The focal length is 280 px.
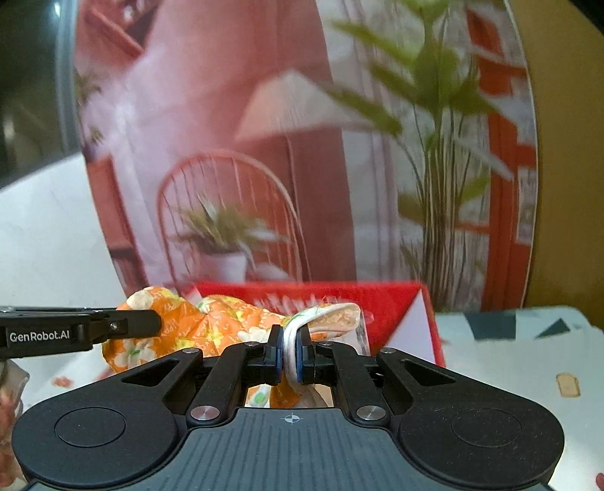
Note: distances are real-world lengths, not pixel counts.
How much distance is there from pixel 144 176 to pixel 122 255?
0.320m

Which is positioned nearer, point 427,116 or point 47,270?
point 427,116

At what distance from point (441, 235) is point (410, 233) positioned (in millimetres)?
62

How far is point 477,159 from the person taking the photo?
0.400 m

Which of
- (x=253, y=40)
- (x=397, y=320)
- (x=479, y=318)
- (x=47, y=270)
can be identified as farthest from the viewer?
(x=47, y=270)

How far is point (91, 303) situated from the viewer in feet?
3.299

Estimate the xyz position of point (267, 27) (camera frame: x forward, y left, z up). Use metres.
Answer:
(0.416, 0.044, 0.471)

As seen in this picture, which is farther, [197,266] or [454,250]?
[197,266]

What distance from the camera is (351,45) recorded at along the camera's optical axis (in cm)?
39.1

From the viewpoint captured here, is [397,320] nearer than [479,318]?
Yes

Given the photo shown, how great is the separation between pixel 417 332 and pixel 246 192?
466mm

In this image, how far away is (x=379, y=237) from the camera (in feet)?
1.777

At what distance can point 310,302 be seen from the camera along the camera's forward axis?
0.339m

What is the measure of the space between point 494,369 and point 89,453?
41.5cm

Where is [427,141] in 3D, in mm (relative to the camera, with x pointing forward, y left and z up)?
(426, -245, 217)

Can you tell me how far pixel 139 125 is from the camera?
611 mm

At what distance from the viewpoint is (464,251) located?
0.475 m

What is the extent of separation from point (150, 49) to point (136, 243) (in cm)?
57.9

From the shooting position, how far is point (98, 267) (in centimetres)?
100.1

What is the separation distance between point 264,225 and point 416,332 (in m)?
0.434

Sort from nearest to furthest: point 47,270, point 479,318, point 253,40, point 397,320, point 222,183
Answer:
point 397,320 < point 479,318 < point 253,40 < point 222,183 < point 47,270

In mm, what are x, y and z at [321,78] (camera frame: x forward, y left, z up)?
(439, -60, 342)

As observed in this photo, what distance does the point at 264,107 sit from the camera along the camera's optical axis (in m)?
0.500
